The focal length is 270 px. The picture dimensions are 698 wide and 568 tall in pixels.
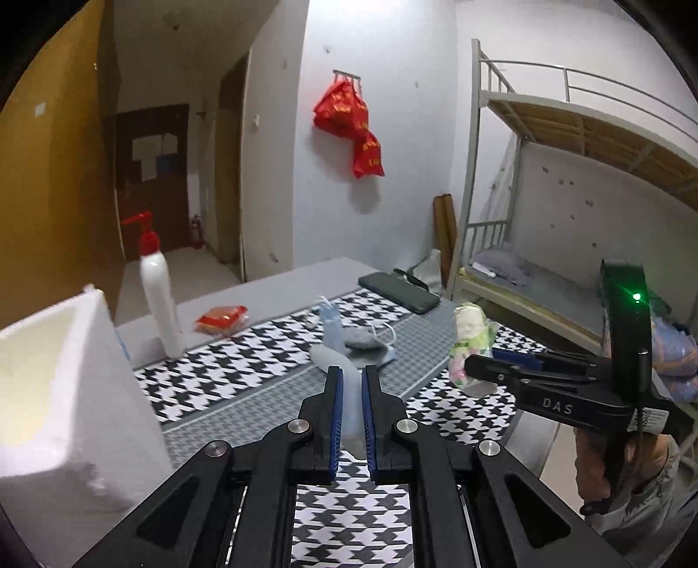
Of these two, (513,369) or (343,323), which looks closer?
(513,369)

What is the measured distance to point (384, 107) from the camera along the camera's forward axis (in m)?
1.402

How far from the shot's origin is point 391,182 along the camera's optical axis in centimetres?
173.0

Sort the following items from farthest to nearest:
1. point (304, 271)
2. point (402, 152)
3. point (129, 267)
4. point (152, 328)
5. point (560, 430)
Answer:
point (129, 267), point (402, 152), point (304, 271), point (152, 328), point (560, 430)

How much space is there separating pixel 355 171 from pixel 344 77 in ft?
2.008

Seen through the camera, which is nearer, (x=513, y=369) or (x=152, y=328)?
(x=513, y=369)

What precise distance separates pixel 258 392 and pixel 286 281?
312 mm

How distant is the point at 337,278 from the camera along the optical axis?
589mm

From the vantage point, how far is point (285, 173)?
1.313 metres

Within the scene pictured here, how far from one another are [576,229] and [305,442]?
7.722ft

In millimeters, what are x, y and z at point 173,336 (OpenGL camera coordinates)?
(-240, -43, -304)

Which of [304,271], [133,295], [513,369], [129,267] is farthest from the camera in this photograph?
[129,267]

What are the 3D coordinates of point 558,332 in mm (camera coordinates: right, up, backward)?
(1041, -142, -1052)

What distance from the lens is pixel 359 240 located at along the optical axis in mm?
1749

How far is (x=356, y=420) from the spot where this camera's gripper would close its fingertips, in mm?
28

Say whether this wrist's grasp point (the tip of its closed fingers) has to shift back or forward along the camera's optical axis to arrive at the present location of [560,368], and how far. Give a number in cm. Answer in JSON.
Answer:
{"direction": "forward", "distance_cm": 4.2}

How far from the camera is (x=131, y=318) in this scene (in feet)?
5.389

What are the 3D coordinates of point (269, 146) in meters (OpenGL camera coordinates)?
(-0.491, 0.951, -1.365)

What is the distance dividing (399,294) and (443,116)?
7.042 ft

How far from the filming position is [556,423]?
9.56 inches

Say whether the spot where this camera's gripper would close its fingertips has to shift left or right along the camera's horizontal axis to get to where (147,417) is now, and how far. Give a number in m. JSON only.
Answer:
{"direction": "left", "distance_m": 0.187}

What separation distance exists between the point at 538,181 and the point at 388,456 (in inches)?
93.58

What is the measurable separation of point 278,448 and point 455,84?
278.3 centimetres

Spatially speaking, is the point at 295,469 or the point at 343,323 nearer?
the point at 295,469

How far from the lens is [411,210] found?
1.992 m

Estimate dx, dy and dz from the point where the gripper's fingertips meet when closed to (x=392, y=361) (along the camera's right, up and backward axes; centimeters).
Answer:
(5.6, -4.2, -22.6)

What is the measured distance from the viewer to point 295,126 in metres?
1.136
